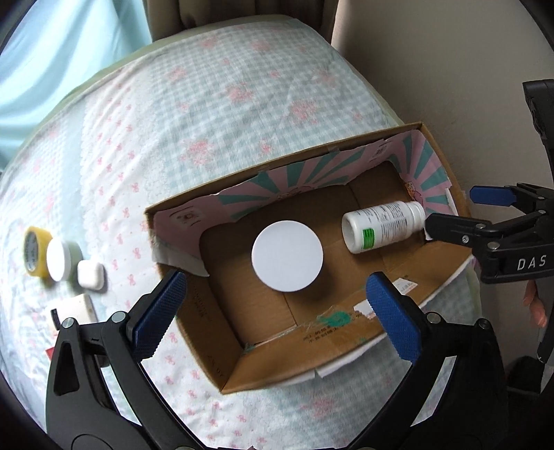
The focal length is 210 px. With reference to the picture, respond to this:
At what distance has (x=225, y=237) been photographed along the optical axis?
23.5 cm

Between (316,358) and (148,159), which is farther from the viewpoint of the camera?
(148,159)

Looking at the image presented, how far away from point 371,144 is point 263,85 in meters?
0.188

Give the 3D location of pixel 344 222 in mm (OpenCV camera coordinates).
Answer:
(75, 7, 224)

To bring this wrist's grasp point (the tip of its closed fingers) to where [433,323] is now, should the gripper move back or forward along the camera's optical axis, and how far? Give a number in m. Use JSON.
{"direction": "back", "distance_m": 0.072}

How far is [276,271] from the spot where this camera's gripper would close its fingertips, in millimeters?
50

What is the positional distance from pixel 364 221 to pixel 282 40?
374mm

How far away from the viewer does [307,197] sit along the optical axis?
251mm

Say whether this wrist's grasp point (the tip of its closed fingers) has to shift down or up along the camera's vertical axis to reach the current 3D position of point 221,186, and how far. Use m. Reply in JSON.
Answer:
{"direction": "up", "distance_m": 0.059}

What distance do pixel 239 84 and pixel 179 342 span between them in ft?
1.180

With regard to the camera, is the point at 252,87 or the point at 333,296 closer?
the point at 333,296

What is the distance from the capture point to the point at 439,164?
188mm

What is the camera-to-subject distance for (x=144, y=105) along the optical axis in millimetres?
266

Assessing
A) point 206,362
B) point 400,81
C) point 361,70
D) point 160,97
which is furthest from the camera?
point 361,70

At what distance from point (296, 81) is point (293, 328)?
1.119 ft

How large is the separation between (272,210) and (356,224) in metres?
0.096

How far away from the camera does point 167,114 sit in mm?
260

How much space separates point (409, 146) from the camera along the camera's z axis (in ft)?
0.721

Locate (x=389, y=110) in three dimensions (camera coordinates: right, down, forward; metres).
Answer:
(0.191, -0.178, 0.290)

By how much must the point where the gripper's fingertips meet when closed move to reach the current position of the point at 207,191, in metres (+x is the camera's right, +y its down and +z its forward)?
(-0.057, -0.055, 0.041)

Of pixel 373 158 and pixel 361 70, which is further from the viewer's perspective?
pixel 361 70

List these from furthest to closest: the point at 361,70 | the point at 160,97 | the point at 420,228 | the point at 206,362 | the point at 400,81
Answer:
the point at 361,70
the point at 400,81
the point at 160,97
the point at 420,228
the point at 206,362

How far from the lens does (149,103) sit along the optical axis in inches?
10.48

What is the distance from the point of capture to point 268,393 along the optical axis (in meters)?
0.191

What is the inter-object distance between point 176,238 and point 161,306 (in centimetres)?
12.2

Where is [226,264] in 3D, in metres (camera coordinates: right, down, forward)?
(-0.054, 0.054, 0.228)

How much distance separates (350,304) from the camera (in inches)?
7.96
